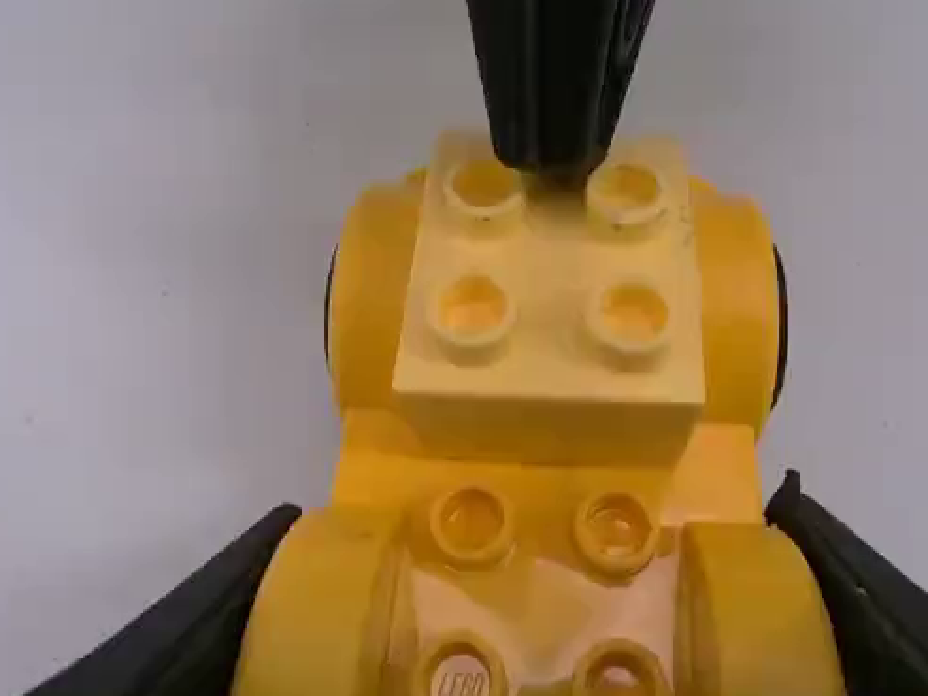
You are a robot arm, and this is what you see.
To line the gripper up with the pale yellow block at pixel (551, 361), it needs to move 0.1 centimetres right.
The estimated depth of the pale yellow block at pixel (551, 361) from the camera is 7.5 centimetres.
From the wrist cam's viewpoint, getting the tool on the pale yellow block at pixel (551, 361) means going up.
